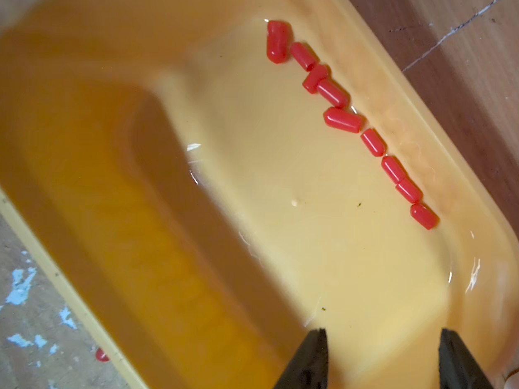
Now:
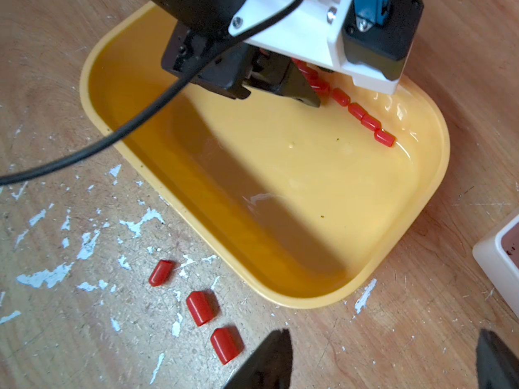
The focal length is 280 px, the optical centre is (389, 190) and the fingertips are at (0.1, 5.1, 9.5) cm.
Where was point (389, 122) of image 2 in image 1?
[434, 194]
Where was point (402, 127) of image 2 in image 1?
[451, 212]
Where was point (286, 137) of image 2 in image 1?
[289, 187]
